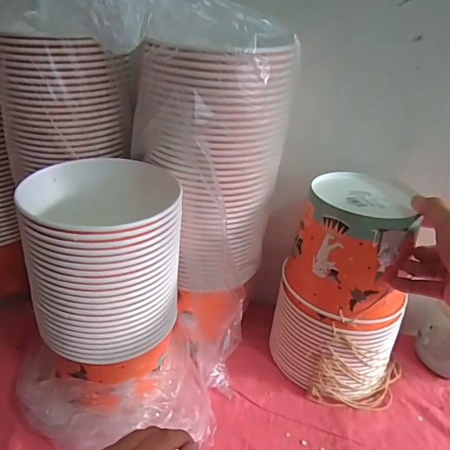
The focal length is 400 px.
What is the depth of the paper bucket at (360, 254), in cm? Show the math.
Endpoints: (370, 175), (335, 315)
Physical size: about 18.0 cm
Size in pixels = sqrt((370 - 335)^2 + (315 - 175)^2) = 144 px
Depth = focal length * physical size / size in pixels = 400 * 18.0 / 144 = 50.0 cm
